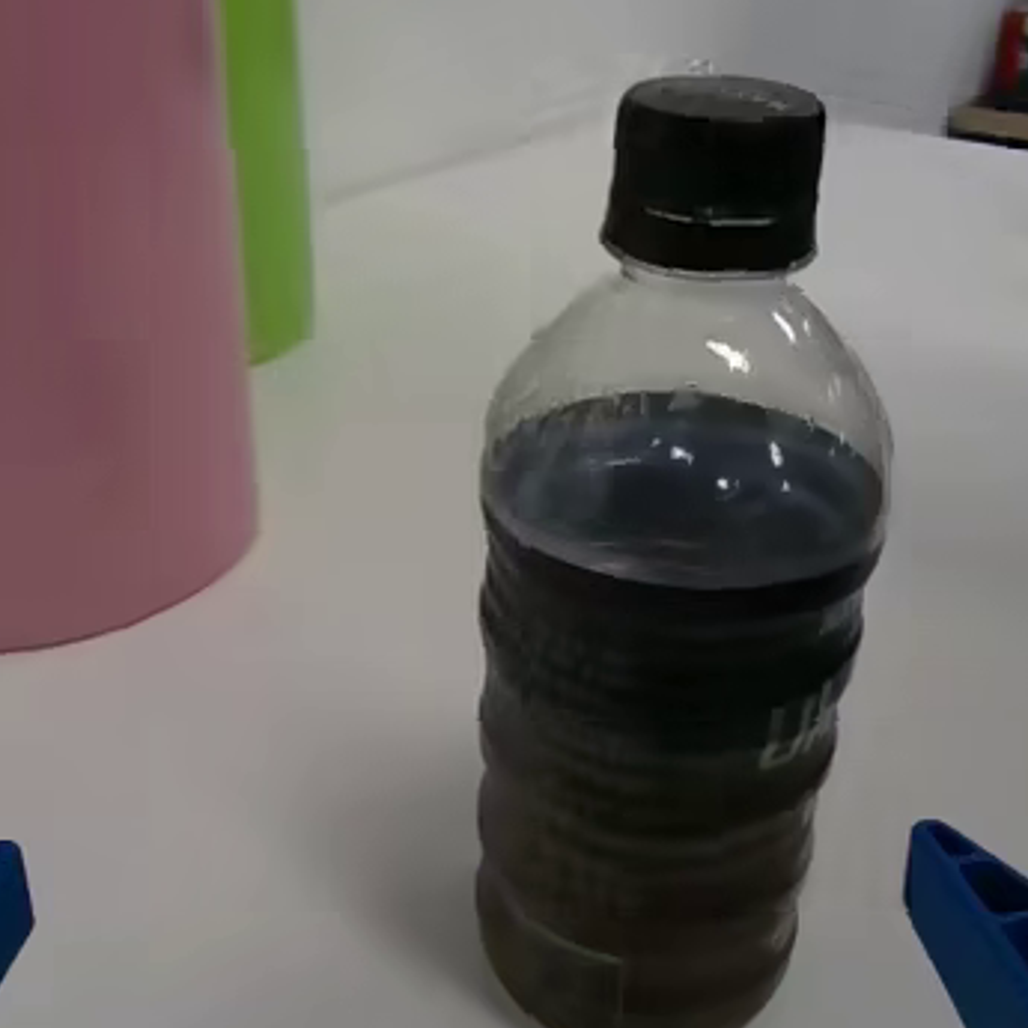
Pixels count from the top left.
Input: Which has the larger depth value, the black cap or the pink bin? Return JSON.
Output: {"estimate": "pink bin"}
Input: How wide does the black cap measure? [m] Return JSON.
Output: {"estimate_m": 0.03}
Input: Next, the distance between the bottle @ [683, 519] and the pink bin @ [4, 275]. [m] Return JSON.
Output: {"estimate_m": 0.21}
